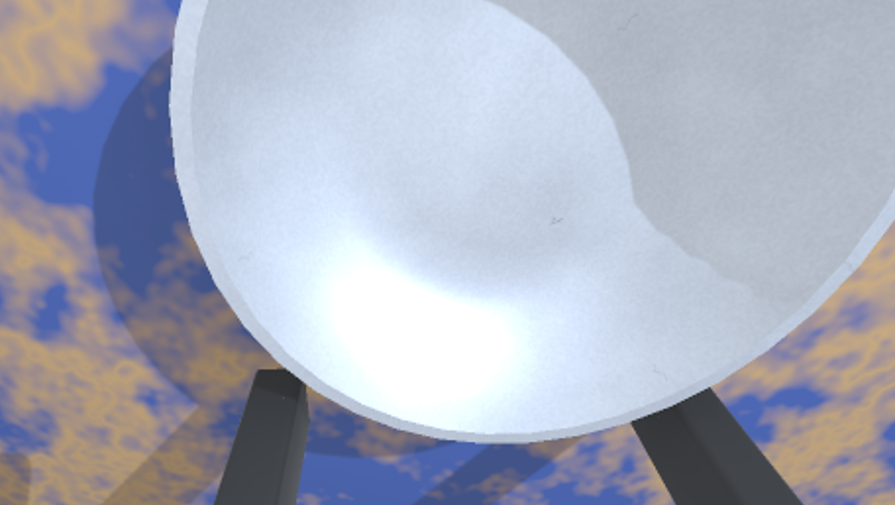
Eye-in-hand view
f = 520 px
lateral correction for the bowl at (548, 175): 0.5 inches right
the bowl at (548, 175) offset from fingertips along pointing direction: 0.3 inches
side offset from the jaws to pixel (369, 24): 1.0 inches left
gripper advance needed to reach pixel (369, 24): 0.2 inches
